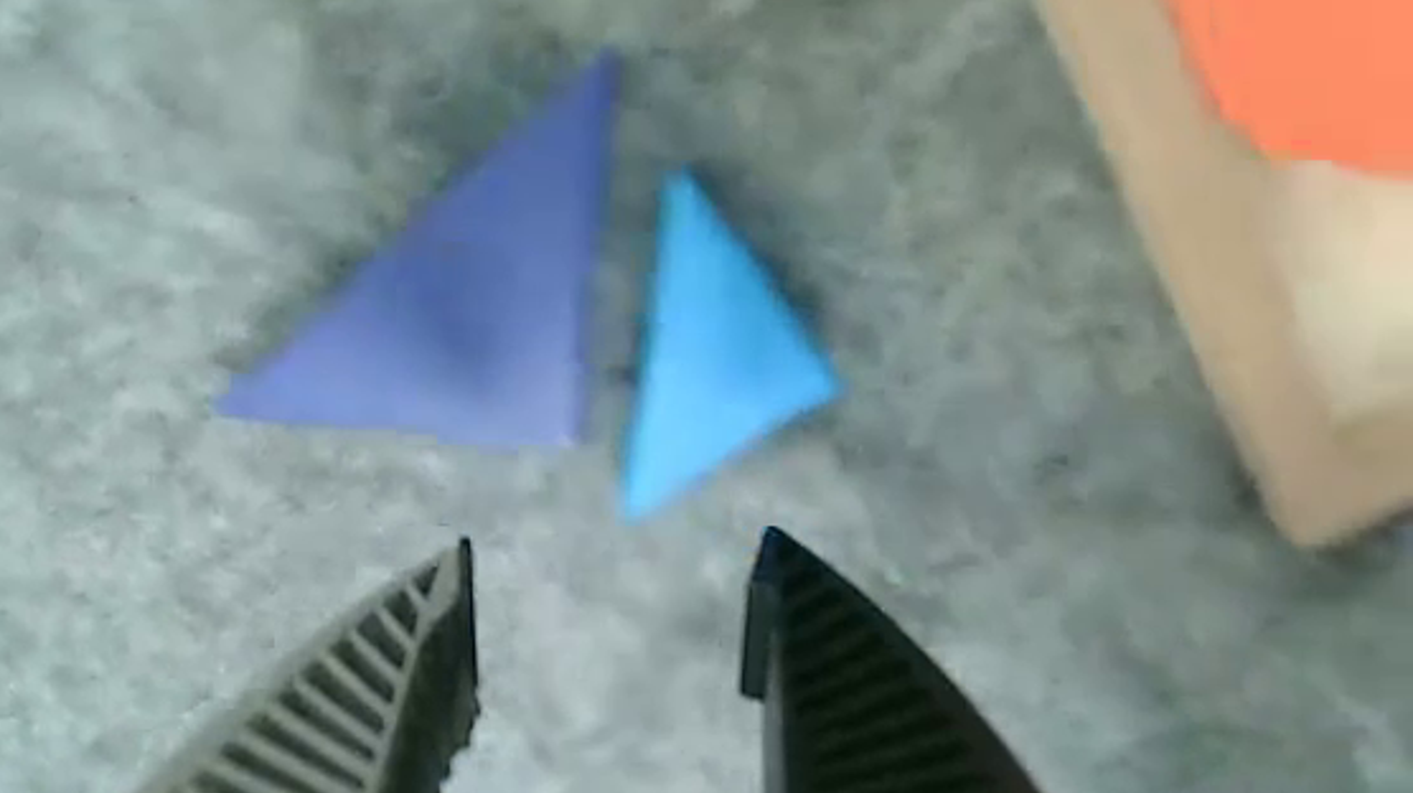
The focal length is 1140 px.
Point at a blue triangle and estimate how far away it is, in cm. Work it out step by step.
Position in the image: (451, 341)
Opposite edges: (408, 224), (581, 414)
Apparent span = √((581 - 408)² + (414 - 224)²) = 257 px
Actual span ≈ 3.0 cm
Distance from the camera = focal length · actual span / apparent span = 1140 · 3.0 / 257 = 13.3 cm
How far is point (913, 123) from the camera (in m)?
0.14
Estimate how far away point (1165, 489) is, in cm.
16.1
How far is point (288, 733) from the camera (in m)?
0.10
